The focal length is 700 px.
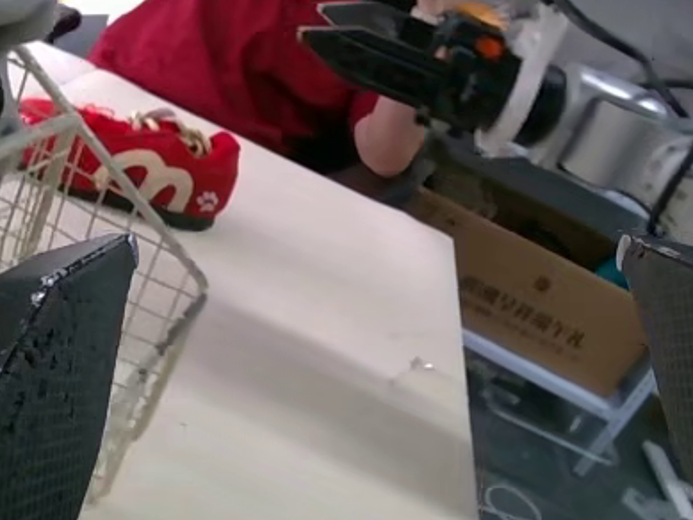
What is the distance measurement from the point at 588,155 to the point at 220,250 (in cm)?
26.4

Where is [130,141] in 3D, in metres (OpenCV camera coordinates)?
(-0.148, -0.081, 0.474)

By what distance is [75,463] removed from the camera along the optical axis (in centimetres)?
7.9

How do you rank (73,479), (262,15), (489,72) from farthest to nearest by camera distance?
(262,15), (489,72), (73,479)

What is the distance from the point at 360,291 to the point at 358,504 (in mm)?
218

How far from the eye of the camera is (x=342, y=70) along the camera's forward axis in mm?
355

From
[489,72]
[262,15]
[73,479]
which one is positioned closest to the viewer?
[73,479]

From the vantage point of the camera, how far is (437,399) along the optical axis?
1.579 feet

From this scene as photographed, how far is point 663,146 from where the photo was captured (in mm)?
384

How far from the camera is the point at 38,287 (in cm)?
7.3

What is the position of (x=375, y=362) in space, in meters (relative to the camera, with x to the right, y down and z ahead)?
(0.019, 0.068, 0.485)

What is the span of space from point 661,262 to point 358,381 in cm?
37.1

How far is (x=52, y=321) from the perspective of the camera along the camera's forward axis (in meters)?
0.072

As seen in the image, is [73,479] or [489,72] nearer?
[73,479]

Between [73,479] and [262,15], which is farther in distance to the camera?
[262,15]

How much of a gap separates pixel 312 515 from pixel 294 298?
18.9cm

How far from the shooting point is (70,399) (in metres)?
0.077

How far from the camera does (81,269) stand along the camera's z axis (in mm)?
81

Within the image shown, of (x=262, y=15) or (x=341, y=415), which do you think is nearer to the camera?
(x=341, y=415)

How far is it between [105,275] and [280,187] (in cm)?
57.8

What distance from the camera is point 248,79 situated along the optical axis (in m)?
1.046

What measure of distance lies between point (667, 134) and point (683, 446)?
1.087ft

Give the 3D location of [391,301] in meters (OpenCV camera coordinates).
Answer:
(0.035, 0.032, 0.570)
